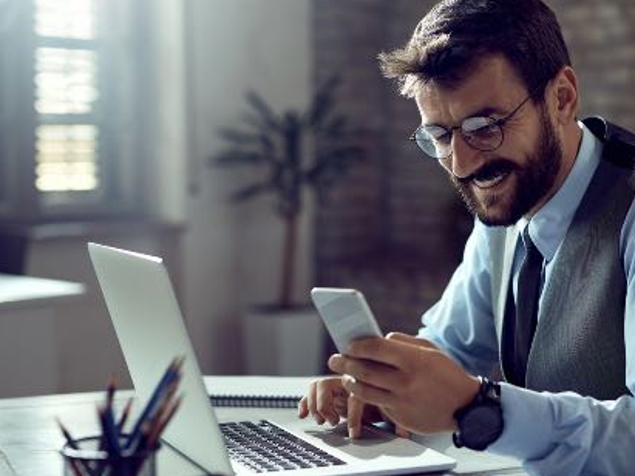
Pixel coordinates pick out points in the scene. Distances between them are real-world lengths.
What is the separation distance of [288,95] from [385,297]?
1.04 metres

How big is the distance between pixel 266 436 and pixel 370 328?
0.35 meters

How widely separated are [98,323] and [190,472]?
12.9 feet

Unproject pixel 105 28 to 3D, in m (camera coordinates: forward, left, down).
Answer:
(4.98, 0.90, -0.89)

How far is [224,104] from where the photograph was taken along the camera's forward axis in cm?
517

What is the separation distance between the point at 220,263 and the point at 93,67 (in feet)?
3.32

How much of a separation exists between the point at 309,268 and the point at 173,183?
0.87 meters

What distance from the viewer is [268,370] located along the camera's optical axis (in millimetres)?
5009

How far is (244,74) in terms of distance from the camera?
5.24 metres

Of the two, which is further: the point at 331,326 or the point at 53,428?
the point at 53,428

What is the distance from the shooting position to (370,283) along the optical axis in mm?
5358

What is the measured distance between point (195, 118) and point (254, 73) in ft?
1.28

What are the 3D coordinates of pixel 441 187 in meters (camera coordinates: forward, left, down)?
(5.77, -0.62, -0.25)

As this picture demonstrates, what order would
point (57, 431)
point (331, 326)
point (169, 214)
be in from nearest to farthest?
point (331, 326), point (57, 431), point (169, 214)

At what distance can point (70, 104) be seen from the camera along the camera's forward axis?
4886 millimetres

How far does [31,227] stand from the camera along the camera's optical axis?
470cm

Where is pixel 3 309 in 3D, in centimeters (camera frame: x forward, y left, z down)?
(287, 76, 17)

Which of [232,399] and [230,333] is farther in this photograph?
[230,333]

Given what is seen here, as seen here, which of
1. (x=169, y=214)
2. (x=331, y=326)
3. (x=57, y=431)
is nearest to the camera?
(x=331, y=326)

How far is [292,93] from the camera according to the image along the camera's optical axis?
542cm

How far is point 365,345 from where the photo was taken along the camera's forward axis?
4.03 feet

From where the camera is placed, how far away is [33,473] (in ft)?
4.58
